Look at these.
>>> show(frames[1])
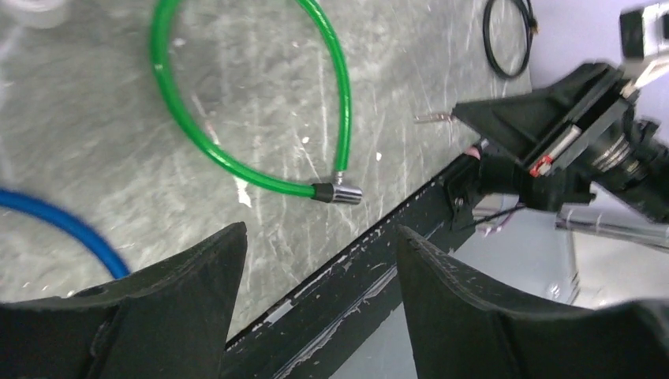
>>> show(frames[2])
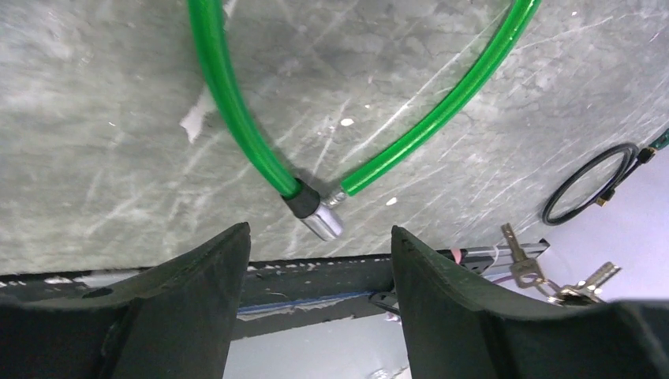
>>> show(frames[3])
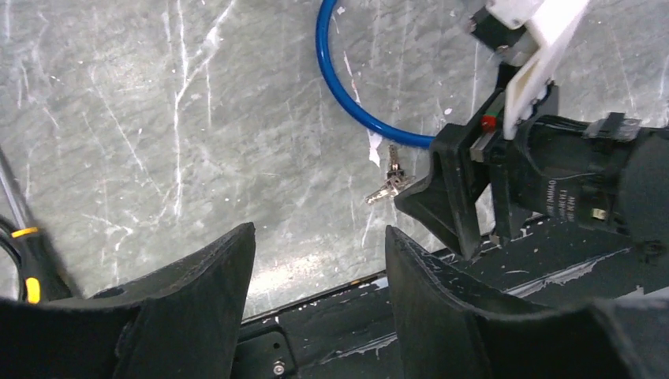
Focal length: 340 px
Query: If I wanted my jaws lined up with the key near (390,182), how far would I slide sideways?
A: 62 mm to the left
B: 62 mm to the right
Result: B
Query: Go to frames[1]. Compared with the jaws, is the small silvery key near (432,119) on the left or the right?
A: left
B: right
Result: B
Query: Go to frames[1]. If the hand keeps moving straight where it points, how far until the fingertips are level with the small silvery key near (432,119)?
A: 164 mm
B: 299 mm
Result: B
